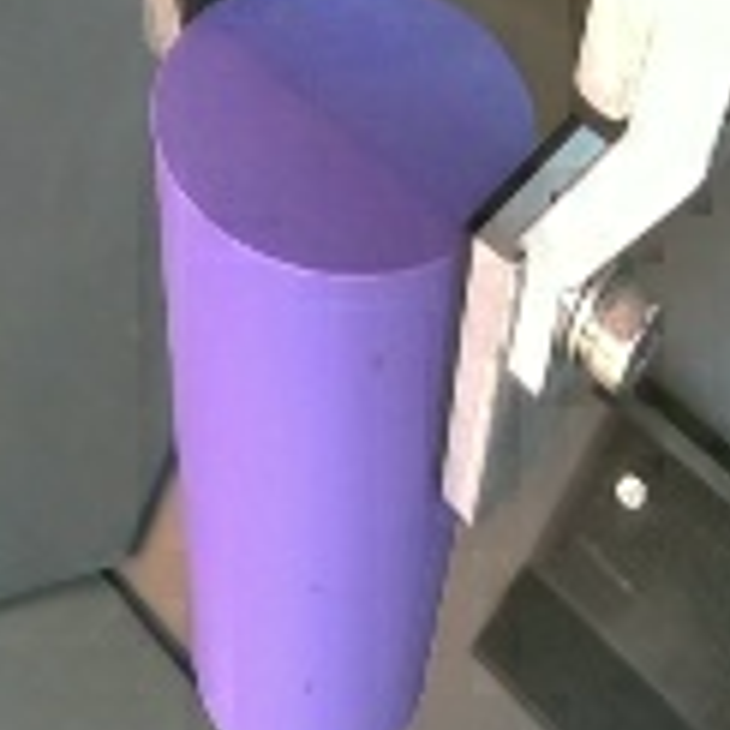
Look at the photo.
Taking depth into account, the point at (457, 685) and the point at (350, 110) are 33.2 cm apart.
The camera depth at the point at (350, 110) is 12.2 cm.
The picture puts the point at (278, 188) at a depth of 11.2 cm.
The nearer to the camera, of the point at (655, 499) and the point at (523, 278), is the point at (523, 278).
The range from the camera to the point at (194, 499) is 14.1 cm.
